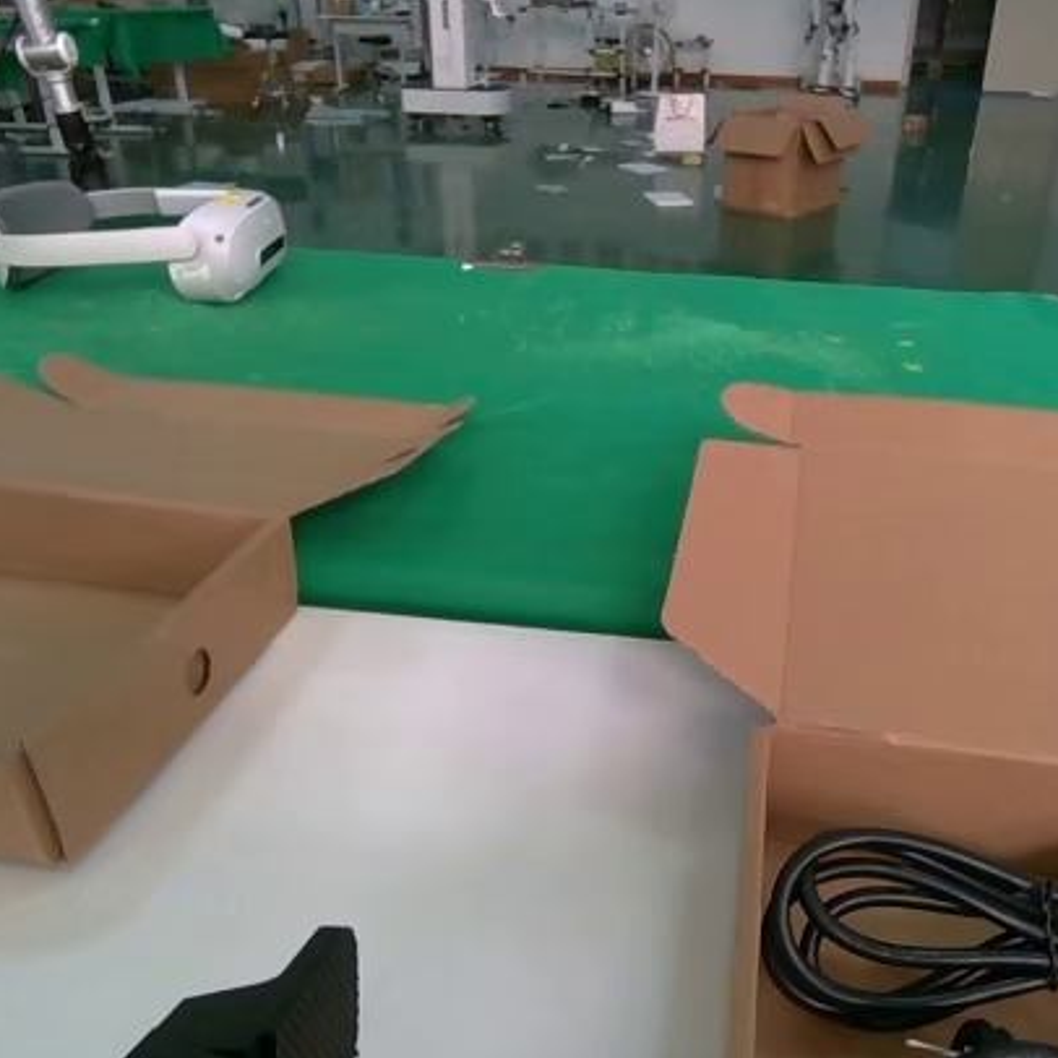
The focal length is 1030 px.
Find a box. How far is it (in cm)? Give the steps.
Location: (788, 149)
Opposite edges: (793, 97), (793, 214)
Span in the image = 214 - 97 = 117 px
True span: about 37.6 cm
Depth = focal length * true span / span in the image = 1030 * 37.6 / 117 = 331.0 cm
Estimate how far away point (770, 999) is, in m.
0.304
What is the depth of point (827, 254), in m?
3.311
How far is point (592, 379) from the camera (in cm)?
71.8
